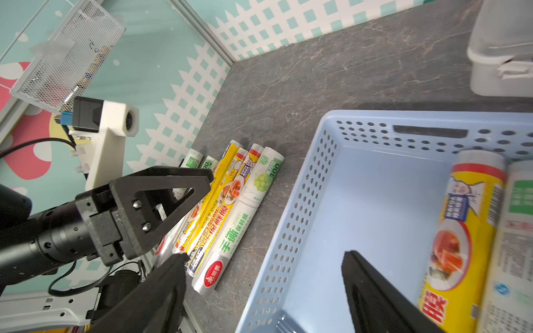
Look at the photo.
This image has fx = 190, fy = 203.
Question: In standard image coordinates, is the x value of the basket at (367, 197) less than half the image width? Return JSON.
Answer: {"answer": "no"}

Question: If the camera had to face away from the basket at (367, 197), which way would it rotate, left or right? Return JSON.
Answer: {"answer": "left"}

